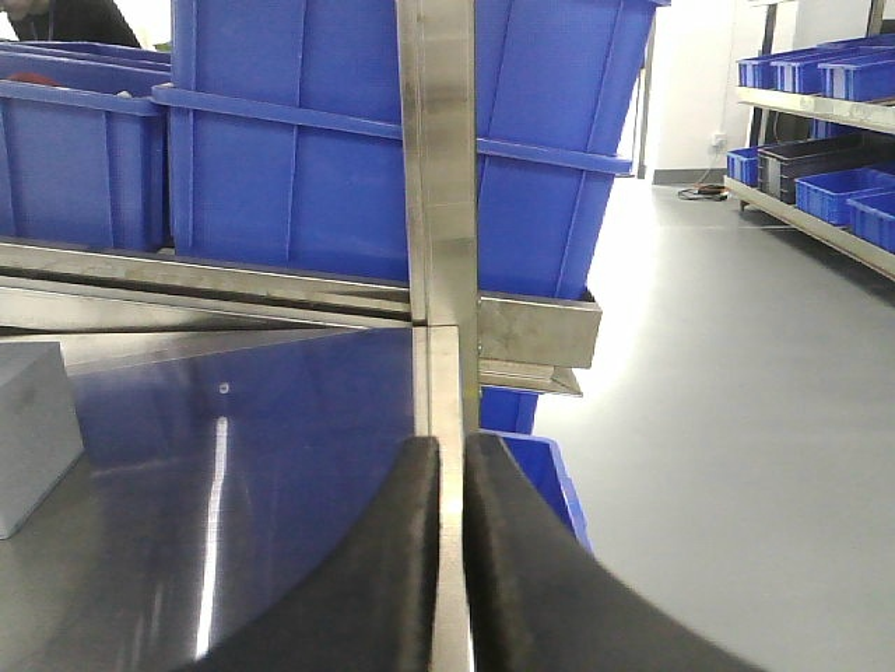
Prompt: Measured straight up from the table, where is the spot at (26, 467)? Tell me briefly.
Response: Its height is 22 millimetres.

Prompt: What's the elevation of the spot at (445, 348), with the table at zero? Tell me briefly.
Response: Its height is 0 millimetres.

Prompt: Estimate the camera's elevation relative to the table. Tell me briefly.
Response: It's 237 millimetres up.

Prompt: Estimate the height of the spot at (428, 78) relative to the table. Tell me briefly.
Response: It's 224 millimetres up.

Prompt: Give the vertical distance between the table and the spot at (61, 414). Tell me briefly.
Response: Its height is 33 millimetres.

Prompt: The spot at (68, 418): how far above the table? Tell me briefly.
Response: Its height is 27 millimetres.

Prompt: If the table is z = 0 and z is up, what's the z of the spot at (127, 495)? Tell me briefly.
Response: It's 0 millimetres up.

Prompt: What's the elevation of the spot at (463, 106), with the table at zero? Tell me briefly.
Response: Its height is 202 millimetres.

